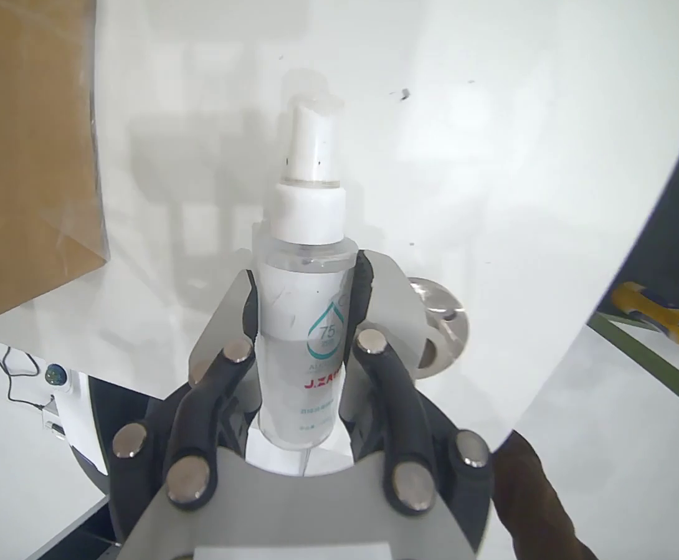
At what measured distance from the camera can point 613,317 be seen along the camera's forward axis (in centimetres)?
68.6

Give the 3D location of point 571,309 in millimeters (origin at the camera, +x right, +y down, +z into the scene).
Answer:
(111, 15, 151)

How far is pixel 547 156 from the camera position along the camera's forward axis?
0.13 meters

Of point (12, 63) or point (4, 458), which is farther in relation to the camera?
point (4, 458)

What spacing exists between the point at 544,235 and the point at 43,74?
0.22 meters

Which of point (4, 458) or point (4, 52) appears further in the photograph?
point (4, 458)

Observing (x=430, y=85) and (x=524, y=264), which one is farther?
(x=524, y=264)

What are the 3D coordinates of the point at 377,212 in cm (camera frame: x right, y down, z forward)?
(1.6, -3.0, 14.0)

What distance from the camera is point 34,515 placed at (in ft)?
4.35

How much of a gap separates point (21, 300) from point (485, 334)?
0.705 feet

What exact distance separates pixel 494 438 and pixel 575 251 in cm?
11.8

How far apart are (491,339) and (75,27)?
0.24 m

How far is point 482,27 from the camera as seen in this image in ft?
0.37

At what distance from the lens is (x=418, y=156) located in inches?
5.13

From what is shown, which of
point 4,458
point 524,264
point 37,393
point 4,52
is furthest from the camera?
point 4,458

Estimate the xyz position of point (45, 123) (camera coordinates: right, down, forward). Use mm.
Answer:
(-122, -65, 104)

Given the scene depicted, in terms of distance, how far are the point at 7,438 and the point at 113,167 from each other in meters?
1.95

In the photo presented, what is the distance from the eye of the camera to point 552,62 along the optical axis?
11.5cm

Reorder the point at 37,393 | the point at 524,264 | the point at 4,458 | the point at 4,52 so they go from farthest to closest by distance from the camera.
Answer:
the point at 4,458
the point at 37,393
the point at 524,264
the point at 4,52

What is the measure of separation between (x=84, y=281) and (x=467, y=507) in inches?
8.49

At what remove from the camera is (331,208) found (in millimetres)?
103

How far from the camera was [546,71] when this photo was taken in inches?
4.59

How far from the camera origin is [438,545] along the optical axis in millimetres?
52
